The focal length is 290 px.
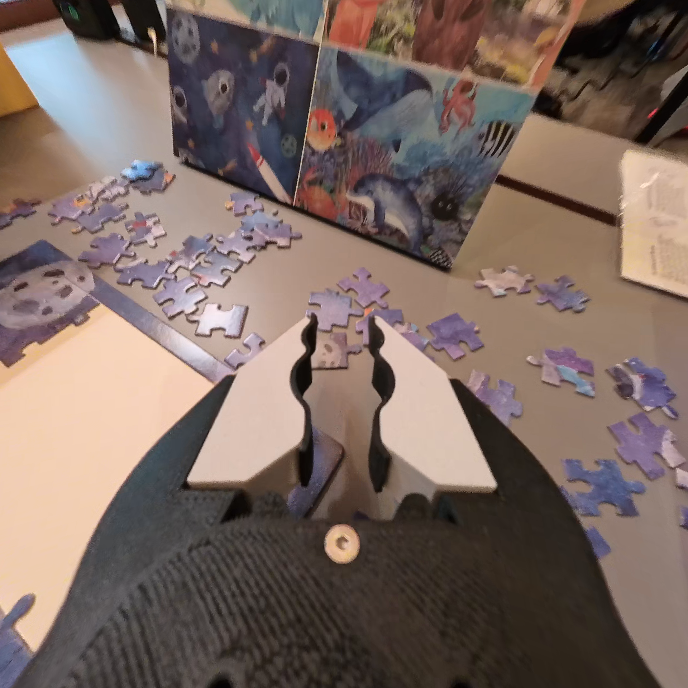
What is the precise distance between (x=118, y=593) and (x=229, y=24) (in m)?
0.346

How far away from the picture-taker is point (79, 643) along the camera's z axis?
0.138 feet

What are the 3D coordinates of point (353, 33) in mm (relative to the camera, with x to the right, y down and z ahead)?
(7, -211, 196)

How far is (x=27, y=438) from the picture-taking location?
163 millimetres

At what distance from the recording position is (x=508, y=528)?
5.6cm

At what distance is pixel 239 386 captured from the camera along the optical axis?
89 mm

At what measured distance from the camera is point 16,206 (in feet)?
0.855

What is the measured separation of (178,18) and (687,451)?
0.480 metres

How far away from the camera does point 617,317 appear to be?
21.6 centimetres

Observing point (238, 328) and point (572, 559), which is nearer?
point (572, 559)

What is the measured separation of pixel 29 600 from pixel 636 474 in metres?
0.309

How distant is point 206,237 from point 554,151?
1.295 ft

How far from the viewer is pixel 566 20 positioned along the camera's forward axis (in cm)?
15.4

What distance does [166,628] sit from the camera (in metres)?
0.041

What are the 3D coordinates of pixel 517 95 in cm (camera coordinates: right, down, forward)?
(10.5, -15.0, 17.4)

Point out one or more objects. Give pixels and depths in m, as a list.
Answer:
- printed sheet (655, 223): 0.269 m
- partly filled puzzle board (74, 391): 0.177 m

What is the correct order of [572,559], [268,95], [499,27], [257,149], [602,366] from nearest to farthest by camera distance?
1. [572,559]
2. [499,27]
3. [602,366]
4. [268,95]
5. [257,149]

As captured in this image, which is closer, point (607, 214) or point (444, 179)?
point (444, 179)
